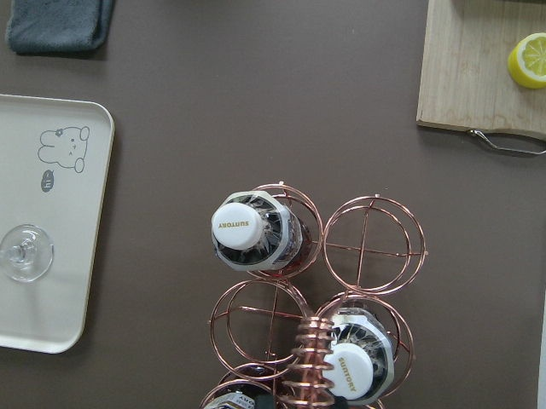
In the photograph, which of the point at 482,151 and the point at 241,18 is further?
the point at 241,18

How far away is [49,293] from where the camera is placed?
48.3cm

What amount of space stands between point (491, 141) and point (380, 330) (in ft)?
0.958

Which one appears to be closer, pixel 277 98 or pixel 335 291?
pixel 335 291

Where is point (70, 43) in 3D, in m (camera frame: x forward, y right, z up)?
(0.505, -0.259, 0.210)

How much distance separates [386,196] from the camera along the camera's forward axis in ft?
1.575

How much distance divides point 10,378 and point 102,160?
0.286 meters

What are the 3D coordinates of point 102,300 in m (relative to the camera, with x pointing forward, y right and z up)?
(0.481, -0.207, -0.114)

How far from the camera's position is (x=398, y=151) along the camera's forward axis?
486 mm

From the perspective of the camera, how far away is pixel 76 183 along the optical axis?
0.498 meters

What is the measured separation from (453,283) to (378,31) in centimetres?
32.5

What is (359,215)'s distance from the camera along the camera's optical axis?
1.571 ft

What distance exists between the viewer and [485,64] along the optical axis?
0.485 metres

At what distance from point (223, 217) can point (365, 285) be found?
0.784 feet

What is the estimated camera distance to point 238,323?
0.471 m

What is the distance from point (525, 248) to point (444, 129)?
0.559ft

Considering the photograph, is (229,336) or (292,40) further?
(292,40)

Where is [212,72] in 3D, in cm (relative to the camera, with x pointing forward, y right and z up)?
(50.9, -7.8, 17.3)

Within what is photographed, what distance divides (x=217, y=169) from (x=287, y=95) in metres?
0.129

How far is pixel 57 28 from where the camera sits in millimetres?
513

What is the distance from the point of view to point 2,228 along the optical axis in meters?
0.496
